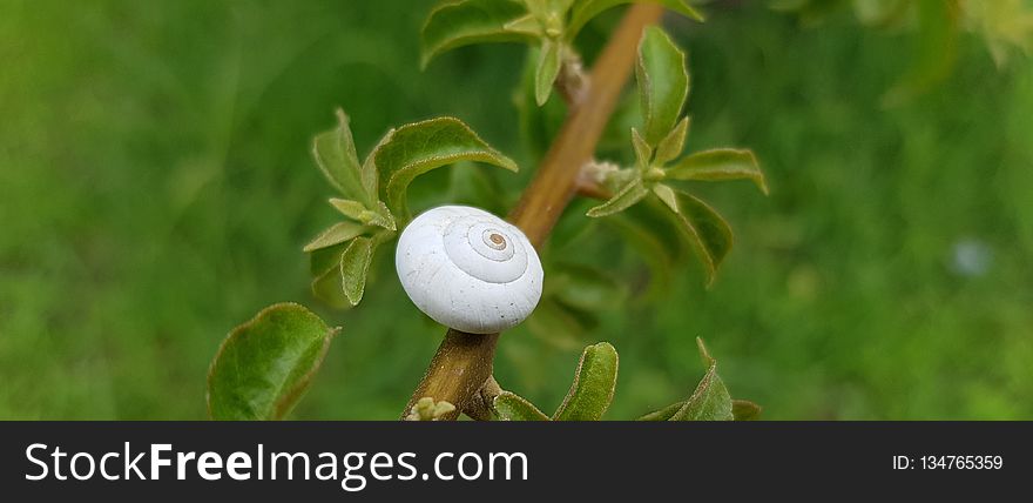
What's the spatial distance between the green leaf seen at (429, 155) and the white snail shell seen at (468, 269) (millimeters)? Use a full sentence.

In the real scene, the green leaf seen at (429, 155) and the white snail shell seen at (468, 269) are separated by 12 mm, point to point.

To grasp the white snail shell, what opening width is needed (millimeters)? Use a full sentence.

Measured across, the white snail shell comes to 14 mm.

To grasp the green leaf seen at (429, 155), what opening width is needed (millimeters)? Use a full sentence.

The real-world width of the green leaf seen at (429, 155) is close to 9 mm.

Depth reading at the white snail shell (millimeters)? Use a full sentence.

Seen from the camera, the white snail shell lies at a depth of 132 mm.

